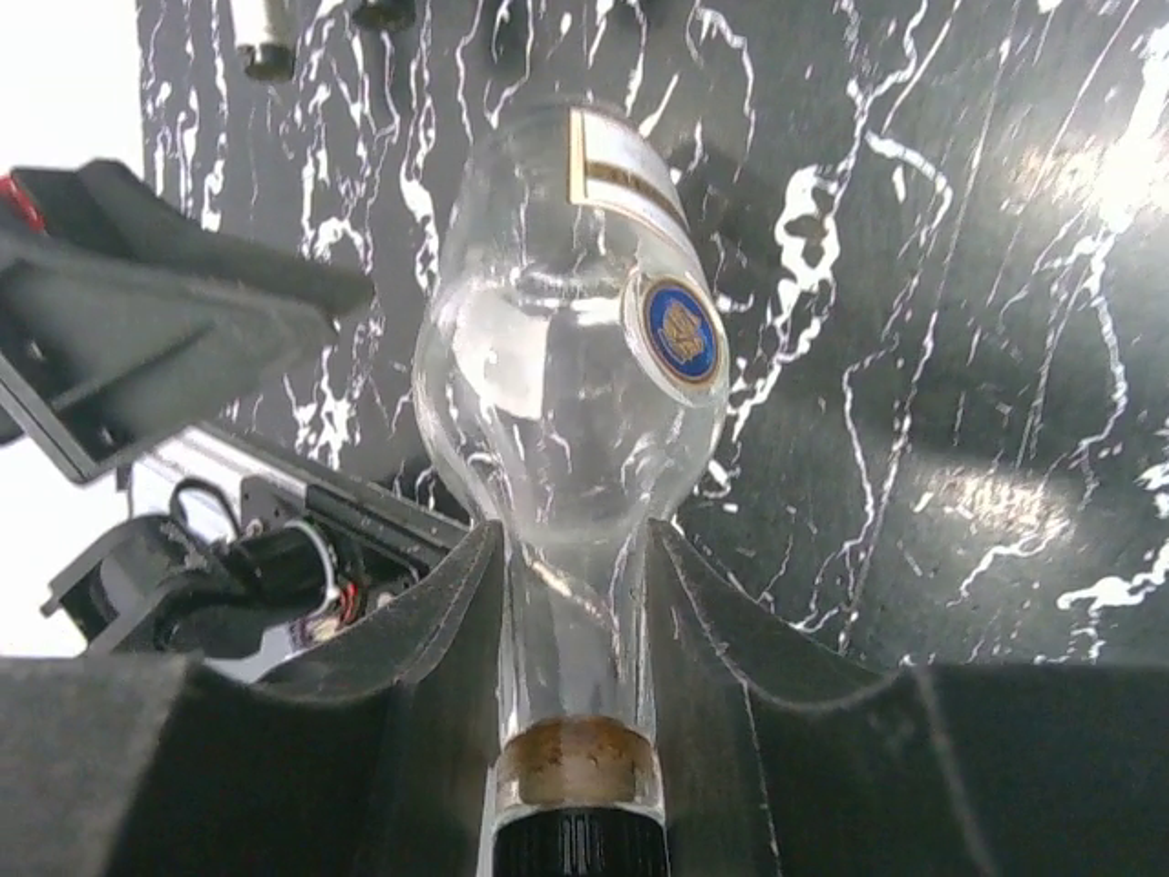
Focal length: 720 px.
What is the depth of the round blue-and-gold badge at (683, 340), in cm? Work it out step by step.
Actual size ≈ 2.8 cm
Opposite edges: (664, 284), (698, 385)
Size in the image = √((698 - 664)² + (385 - 284)²) = 107 px
Distance = focal length × actual size / size in the image = 720 × 2.8 / 107 = 18.8 cm
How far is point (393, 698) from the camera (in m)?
0.063
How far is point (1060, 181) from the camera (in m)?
0.223
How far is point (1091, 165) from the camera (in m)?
0.218
